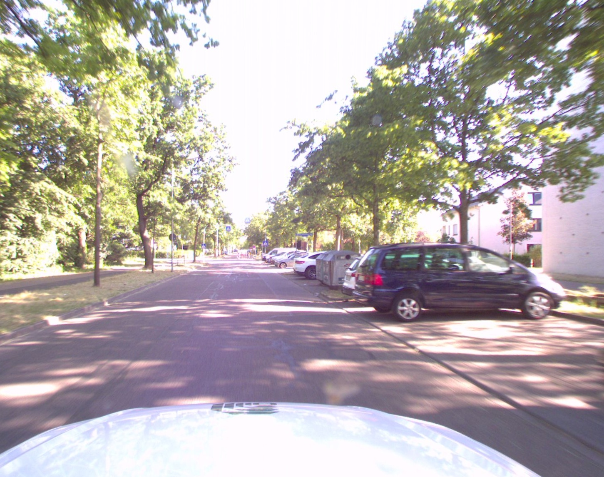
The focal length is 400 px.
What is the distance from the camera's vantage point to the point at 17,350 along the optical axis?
6199mm

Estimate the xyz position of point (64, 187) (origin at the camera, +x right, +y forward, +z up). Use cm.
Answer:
(-1503, 2346, 323)

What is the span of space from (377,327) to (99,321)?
21.1 feet

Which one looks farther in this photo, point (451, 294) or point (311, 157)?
point (311, 157)

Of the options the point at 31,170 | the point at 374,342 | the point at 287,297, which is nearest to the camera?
the point at 374,342

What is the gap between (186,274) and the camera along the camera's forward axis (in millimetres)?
28675

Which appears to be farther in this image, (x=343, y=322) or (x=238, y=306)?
(x=238, y=306)

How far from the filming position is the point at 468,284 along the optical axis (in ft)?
31.4

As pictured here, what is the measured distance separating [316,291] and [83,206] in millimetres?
19527

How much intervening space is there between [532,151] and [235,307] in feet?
39.4

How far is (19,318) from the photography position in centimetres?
854

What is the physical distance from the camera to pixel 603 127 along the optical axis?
1582cm

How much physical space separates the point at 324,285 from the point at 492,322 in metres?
10.2

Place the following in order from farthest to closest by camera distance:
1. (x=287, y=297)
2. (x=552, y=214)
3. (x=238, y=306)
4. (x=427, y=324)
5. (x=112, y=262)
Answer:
(x=112, y=262) → (x=552, y=214) → (x=287, y=297) → (x=238, y=306) → (x=427, y=324)

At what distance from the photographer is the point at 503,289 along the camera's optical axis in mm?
9710

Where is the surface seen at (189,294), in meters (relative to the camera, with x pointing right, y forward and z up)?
(-4.26, 14.53, -2.08)

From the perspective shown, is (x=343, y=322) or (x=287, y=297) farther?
(x=287, y=297)

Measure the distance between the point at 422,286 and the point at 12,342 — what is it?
8540 millimetres

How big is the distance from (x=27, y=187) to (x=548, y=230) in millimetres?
32840

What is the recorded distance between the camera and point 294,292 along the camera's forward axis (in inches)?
623

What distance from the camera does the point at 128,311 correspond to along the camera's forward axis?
10502 millimetres

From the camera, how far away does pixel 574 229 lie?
92.6 ft

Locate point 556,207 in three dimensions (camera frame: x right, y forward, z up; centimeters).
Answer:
(1660, 3021, 200)
